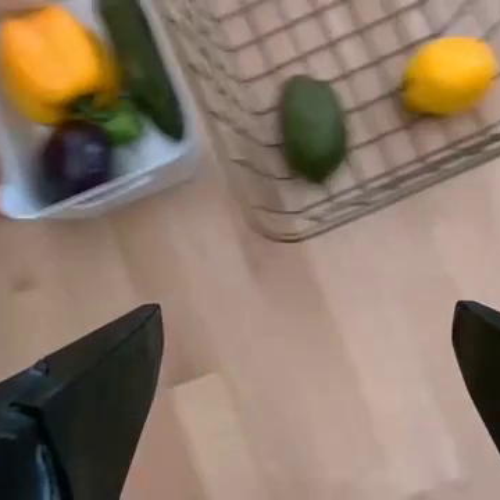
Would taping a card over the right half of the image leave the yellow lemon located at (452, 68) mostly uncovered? No.
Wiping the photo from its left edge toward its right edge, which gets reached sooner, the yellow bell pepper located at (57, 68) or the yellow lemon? The yellow bell pepper.
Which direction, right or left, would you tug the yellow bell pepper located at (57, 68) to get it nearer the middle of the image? Right.
